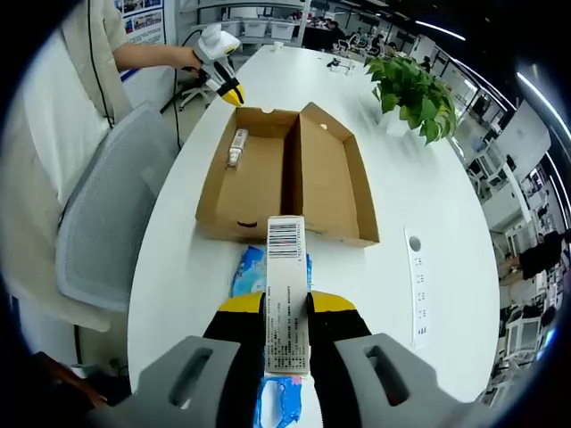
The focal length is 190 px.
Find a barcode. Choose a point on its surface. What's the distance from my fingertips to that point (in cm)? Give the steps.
Where the fingertips would meet: at (301, 287), depth ≈ 12.8 cm
Barcode: at (284, 244), depth ≈ 13.3 cm
Forward = object depth - fingertip depth = 13.3 - 12.8 = 0.5 cm
Right of the fingertips ≈ -1.3 cm
Down from the fingertips ≈ -3.1 cm
Distance = sqrt(forward^2 + right^2 + down^2) = sqrt(0.5^2 + (-1.3)^2 + (-3.1)^2) = 3.4 cm
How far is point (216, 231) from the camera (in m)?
0.28
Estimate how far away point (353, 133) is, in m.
0.54
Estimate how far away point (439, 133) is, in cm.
41.5
